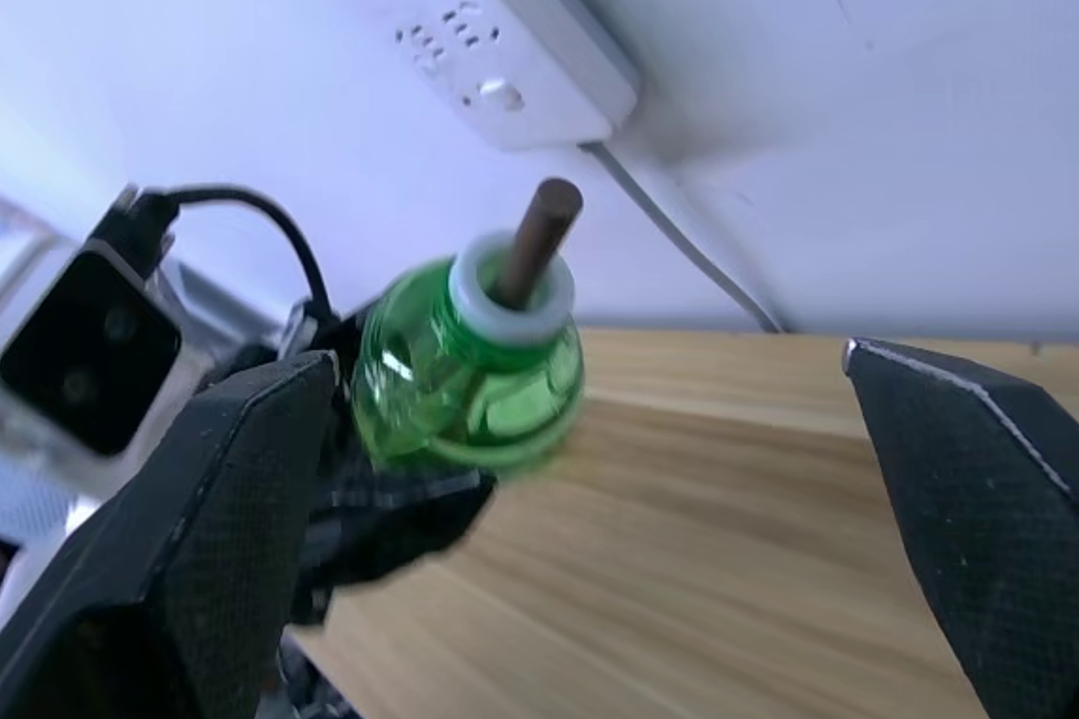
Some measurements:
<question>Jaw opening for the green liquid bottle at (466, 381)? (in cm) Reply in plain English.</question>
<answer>The green liquid bottle at (466, 381) is approximately 4.5 centimetres in width.</answer>
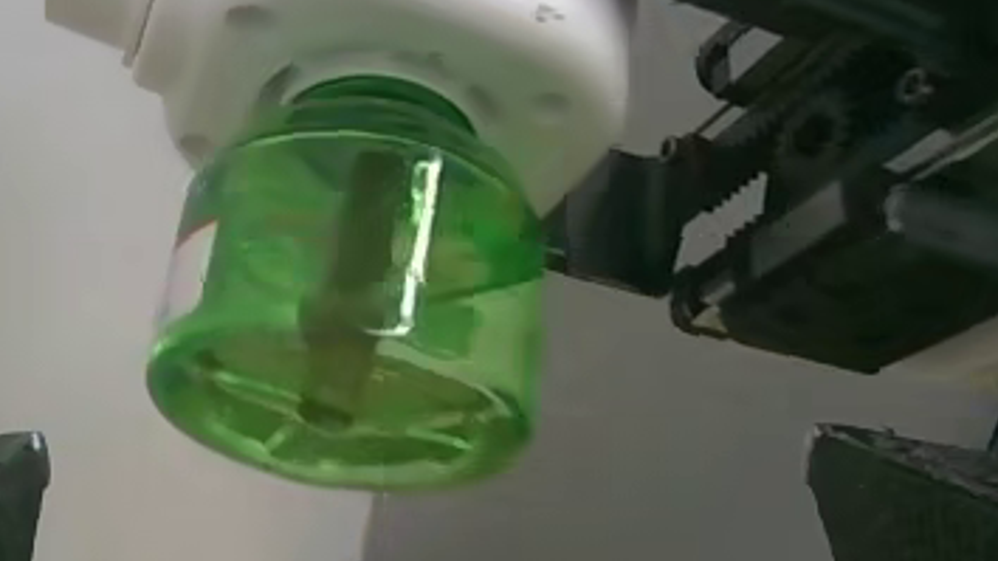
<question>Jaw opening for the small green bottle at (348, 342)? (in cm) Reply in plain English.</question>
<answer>The small green bottle at (348, 342) is approximately 3.9 centimetres in width.</answer>
